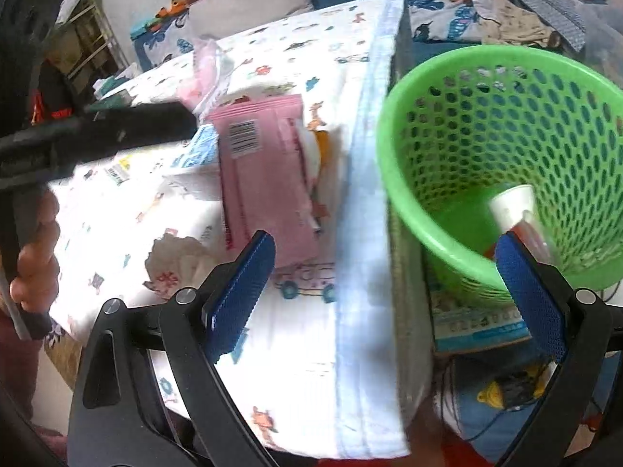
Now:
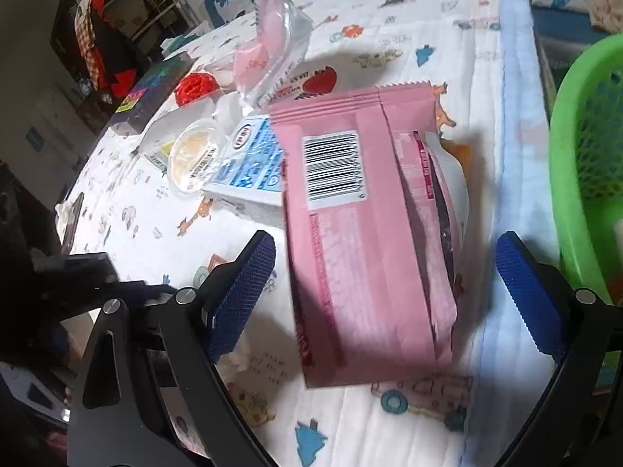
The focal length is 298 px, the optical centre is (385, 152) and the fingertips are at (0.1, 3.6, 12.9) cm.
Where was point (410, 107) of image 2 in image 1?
[288, 107]
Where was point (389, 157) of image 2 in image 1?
[274, 130]
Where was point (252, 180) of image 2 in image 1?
[196, 161]
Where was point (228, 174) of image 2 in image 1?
[180, 162]
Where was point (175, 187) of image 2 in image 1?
[136, 182]
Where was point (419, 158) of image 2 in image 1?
[290, 130]
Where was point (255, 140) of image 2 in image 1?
[197, 140]
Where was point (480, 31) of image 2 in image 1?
[353, 63]
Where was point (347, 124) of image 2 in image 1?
[252, 117]
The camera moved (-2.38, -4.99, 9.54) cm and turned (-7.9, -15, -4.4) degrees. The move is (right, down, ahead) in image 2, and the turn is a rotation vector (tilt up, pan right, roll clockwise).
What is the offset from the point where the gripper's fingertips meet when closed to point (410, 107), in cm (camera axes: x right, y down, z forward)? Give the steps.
Same point in image 1: (288, 107)
Lens distortion: too large to triangulate
Depth by eye ~ 12.9 cm
Right of the camera = (x - centre x) * depth / focal length = (410 - 385) * 12.9 / 298 = 1.1 cm
Down from the camera = (y - centre y) * depth / focal length = (107 - 152) * 12.9 / 298 = -1.9 cm
From the fingertips = (right, down, depth) - fingertips = (1.1, -1.9, 12.9) - (0.1, 3.6, 12.9) = (1.0, -5.5, 0.0) cm
Between the fingers? no
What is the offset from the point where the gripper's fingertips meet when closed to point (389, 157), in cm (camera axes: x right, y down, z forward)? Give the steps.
Same point in image 1: (274, 130)
Lens distortion: small
With the camera's turn undone = (274, 130) rotated by (7.9, 15, 4.4) degrees = (359, 85)
Parallax in y = 85 - 157 = -72 px
Pixels from centre = 85 - 152 = -67 px
Depth = (focal length * move down - pixels from centre * move ahead) / parallax = (298 * (-4.99) - (-67) * 9.54) / (-72) = (-1487.02 - (-639.18)) / (-72) = -847.84 / (-72) = 11.8 cm
Right of the camera = (x - centre x) * depth / focal length = (389 - 385) * 11.8 / 298 = 0.2 cm
Down from the camera = (y - centre y) * depth / focal length = (157 - 152) * 11.8 / 298 = 0.2 cm
From the fingertips = (right, down, depth) - fingertips = (0.2, 0.2, 11.8) - (0.1, 3.6, 12.9) = (0.1, -3.4, -1.1) cm
Between the fingers? no
